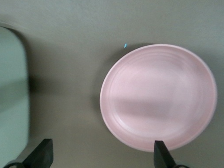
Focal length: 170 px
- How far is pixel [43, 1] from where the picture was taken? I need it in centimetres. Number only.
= 28.0
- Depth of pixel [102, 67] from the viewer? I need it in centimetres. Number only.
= 30.8
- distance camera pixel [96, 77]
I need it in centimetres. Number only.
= 31.4
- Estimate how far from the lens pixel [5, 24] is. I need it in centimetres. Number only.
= 29.3
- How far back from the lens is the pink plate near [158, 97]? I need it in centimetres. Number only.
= 31.8
